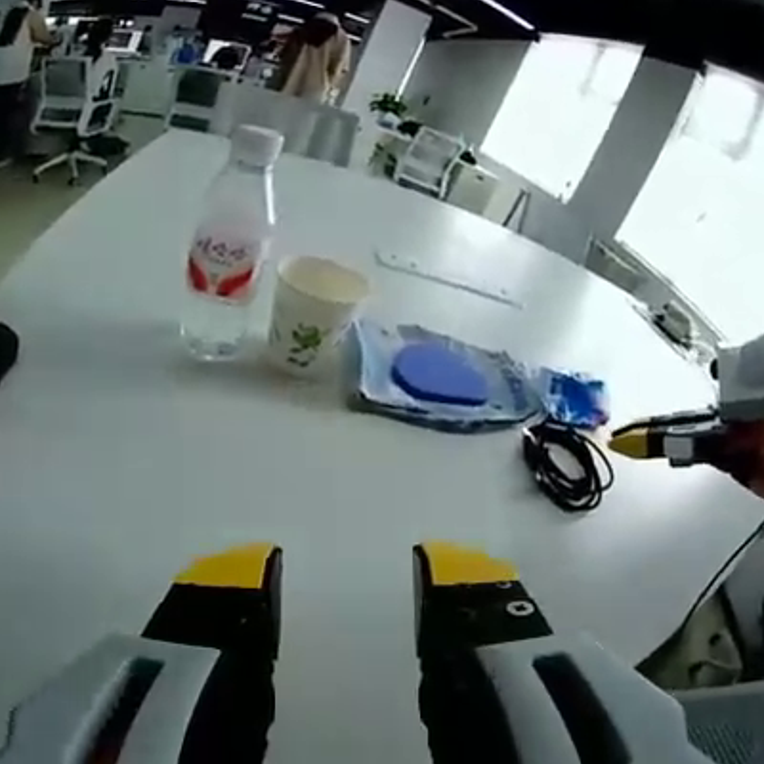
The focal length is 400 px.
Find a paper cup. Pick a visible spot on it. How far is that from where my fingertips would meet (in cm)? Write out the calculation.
Where the fingertips would meet: pixel (340, 527), depth ≈ 12.4 cm
Paper cup: pixel (304, 312), depth ≈ 28.0 cm
Forward = object depth - fingertip depth = 28.0 - 12.4 = 15.6 cm
Right of the fingertips ≈ -2.8 cm
Down from the fingertips ≈ -9.2 cm
Total distance = √(forward² + right² + down²) = √(15.6² + (-2.8)² + (-9.2)²) = 18.3 cm
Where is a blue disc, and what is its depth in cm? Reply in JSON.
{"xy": [426, 369], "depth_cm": 37.8}
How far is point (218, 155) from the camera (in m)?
0.76
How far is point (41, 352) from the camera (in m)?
0.24
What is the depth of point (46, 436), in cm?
19.9
